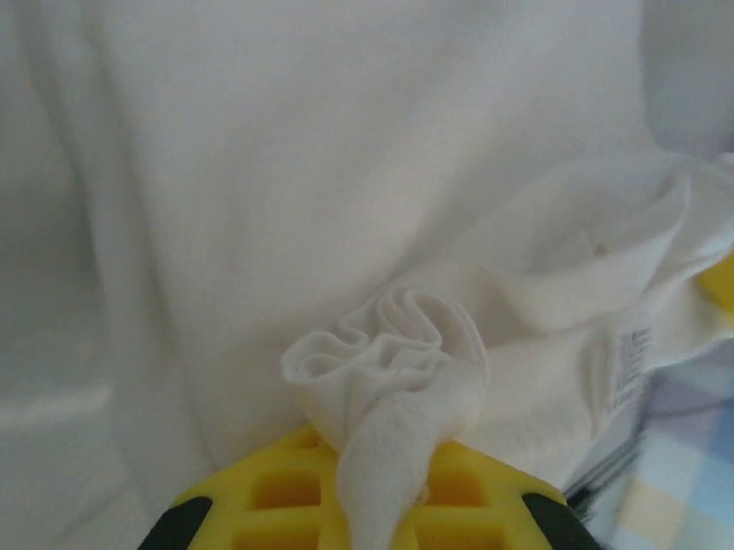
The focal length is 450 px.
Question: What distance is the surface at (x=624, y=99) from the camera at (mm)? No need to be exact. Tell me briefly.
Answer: Estimated at 307 mm.

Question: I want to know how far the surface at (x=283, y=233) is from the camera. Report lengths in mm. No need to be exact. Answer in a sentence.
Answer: I'd say 149 mm.

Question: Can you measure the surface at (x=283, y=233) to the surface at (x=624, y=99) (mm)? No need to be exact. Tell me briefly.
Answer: About 282 mm, straight-line.

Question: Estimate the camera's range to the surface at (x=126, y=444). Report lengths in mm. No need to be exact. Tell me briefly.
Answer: Looks like 139 mm.

